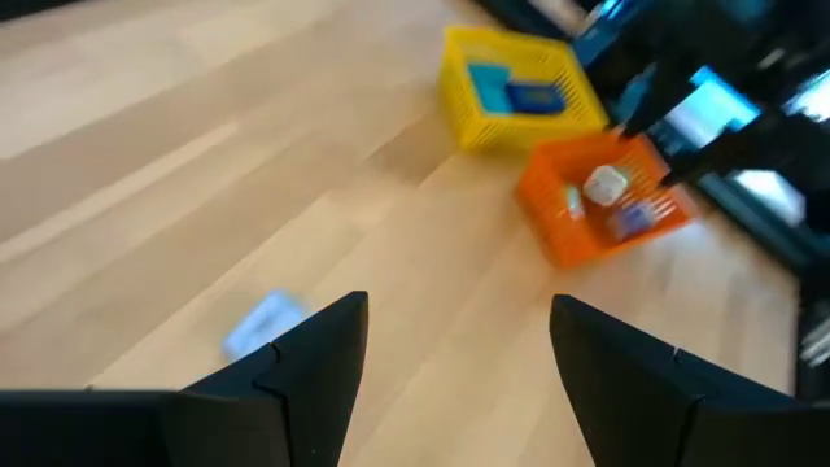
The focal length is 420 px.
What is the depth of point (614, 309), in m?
0.391
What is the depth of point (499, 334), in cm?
33.2
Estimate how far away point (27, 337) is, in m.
0.220
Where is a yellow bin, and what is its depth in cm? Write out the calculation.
Position in the image: (540, 59)
Opposite edges: (441, 89), (590, 85)
Size in pixels = sqrt((590 - 441)^2 + (89 - 85)^2) = 149 px
True size: about 15.8 cm
Depth = focal length * true size / size in pixels = 420 * 15.8 / 149 = 44.5 cm
